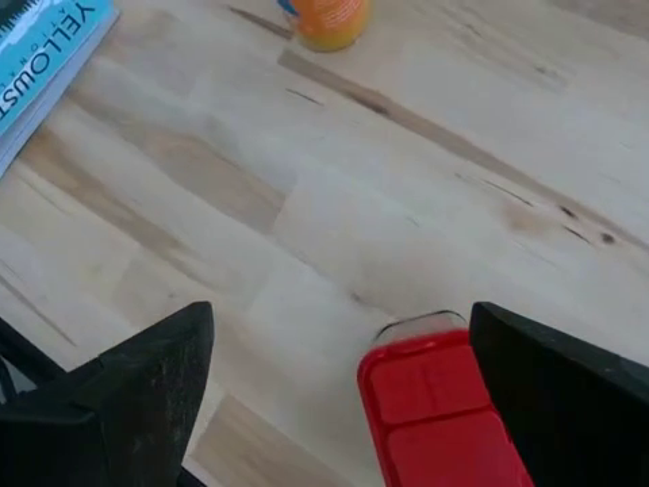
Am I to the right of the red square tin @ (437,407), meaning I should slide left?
no
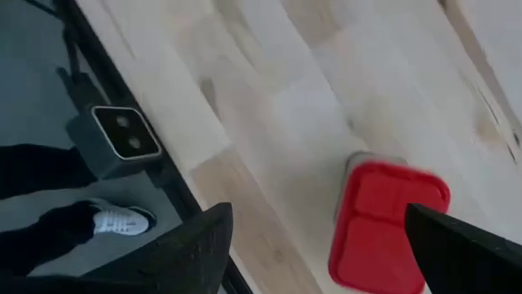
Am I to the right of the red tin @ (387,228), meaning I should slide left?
no
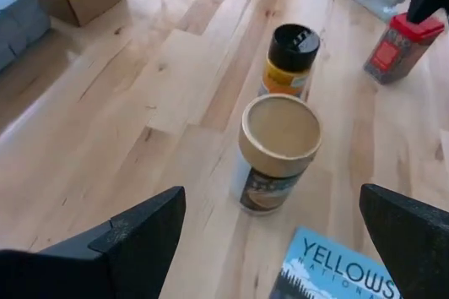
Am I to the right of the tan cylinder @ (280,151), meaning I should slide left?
no
